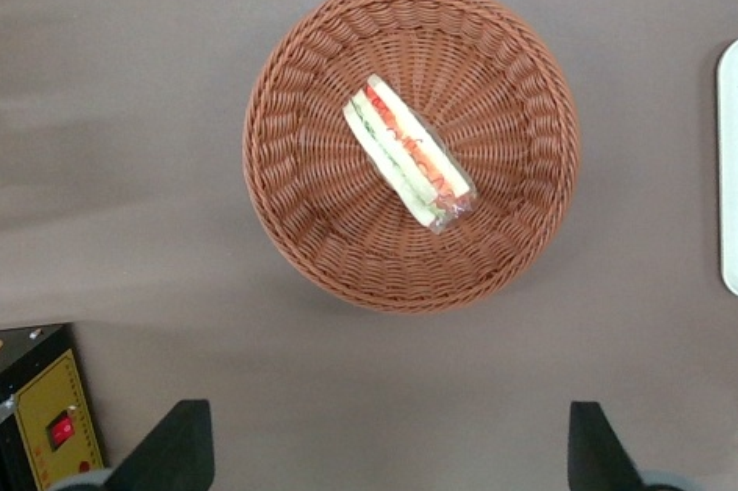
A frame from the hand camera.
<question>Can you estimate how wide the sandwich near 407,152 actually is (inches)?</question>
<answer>2.0 in</answer>
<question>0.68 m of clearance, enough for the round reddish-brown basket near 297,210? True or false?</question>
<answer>True</answer>
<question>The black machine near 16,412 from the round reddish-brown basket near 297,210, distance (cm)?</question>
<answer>28.8 cm</answer>
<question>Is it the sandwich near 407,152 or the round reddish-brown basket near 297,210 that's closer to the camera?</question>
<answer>The sandwich</answer>
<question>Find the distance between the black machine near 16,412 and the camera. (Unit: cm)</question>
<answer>50.8 cm</answer>
